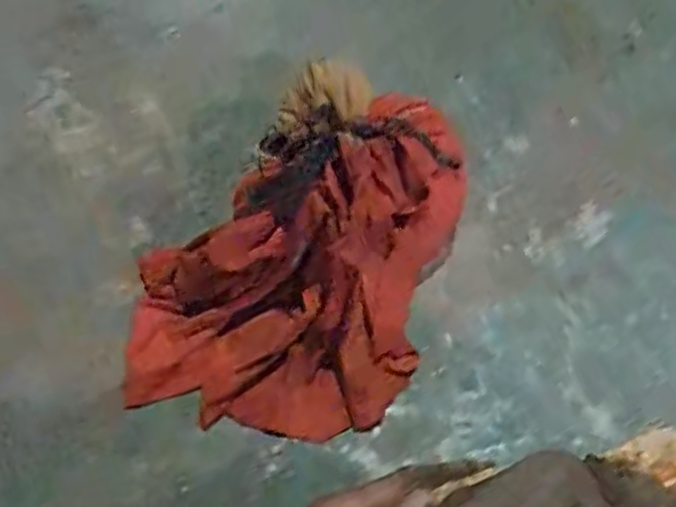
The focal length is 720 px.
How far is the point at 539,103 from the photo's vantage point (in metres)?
0.619

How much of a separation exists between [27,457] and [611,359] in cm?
41.6

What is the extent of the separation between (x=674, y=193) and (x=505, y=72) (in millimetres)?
173

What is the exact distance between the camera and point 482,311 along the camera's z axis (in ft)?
1.747

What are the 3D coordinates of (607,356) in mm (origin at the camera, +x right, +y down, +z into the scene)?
(191, 73, 505)

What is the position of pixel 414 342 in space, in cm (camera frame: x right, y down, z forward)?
(5.5, 6.4, 51.7)

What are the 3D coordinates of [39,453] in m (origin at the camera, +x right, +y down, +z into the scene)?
(-0.210, 0.141, 0.511)

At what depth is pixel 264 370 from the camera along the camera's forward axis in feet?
1.651

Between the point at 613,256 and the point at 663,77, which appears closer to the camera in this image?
the point at 613,256

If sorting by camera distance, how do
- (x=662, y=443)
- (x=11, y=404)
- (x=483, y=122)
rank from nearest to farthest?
(x=662, y=443) < (x=11, y=404) < (x=483, y=122)

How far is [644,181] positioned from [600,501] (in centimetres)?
34.2

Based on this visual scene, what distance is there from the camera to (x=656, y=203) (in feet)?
1.882

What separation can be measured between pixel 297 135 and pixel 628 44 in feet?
1.137

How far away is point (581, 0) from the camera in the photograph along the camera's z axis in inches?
25.62

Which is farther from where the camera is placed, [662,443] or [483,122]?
[483,122]

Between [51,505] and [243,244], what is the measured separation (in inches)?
8.46

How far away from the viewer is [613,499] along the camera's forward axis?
12.72 inches

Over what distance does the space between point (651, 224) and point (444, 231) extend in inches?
6.52

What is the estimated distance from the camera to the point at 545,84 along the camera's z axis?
623 millimetres

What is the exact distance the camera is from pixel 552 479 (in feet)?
1.078

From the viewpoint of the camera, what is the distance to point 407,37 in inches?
32.27

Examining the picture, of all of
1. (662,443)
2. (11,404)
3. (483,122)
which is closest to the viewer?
(662,443)

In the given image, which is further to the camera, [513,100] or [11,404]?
[513,100]
